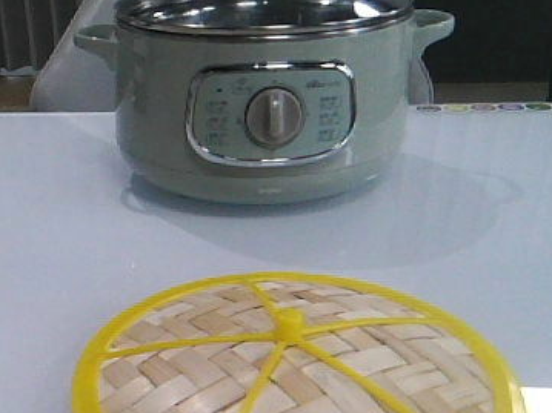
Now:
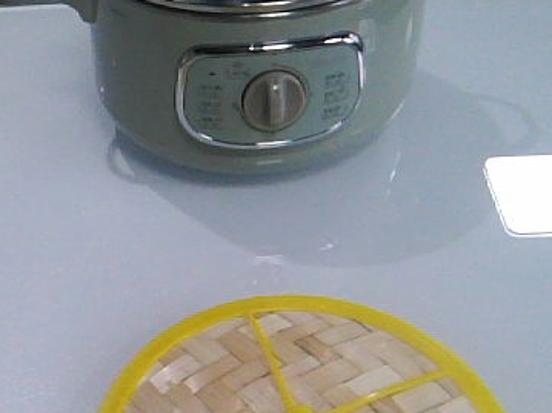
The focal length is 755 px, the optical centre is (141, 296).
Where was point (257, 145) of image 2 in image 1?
[260, 162]
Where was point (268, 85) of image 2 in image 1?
[268, 100]
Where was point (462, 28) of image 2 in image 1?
[449, 132]
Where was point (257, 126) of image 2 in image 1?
[259, 140]
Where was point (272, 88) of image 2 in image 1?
[272, 103]
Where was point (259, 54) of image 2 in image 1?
[261, 71]
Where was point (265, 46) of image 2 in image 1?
[267, 65]
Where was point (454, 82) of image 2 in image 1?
[443, 162]
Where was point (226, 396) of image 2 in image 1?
[218, 320]
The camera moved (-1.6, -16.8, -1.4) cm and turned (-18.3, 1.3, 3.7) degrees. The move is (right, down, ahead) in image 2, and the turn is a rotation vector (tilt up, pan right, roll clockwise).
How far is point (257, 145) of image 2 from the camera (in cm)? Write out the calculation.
Match in image 1: (260, 162)
Lens distortion: small
With the camera's turn undone = (260, 162) rotated by (18.3, -1.3, -3.7) degrees = (237, -119)
Parallax in y = -119 - 145 = -264 px
Pixels from centre = -119 - 296 = -415 px
Depth = (focal length * move down - pixels from centre * move ahead) / parallax = (755 * (-16.8) - (-415) * (-1.4)) / (-264) = (-12684 - 581) / (-264) = -13265 / (-264) = 50.2 cm
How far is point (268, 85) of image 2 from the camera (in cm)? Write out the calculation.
Match in image 1: (268, 100)
Lens distortion: small
With the camera's turn undone = (268, 100) rotated by (18.3, -1.3, -3.7) degrees = (245, -199)
Parallax in y = -199 - 85 = -284 px
Pixels from centre = -199 - 296 = -495 px
Depth = (focal length * move down - pixels from centre * move ahead) / parallax = (755 * (-16.8) - (-495) * (-1.4)) / (-284) = (-12684 - 693) / (-284) = -13377 / (-284) = 47.1 cm
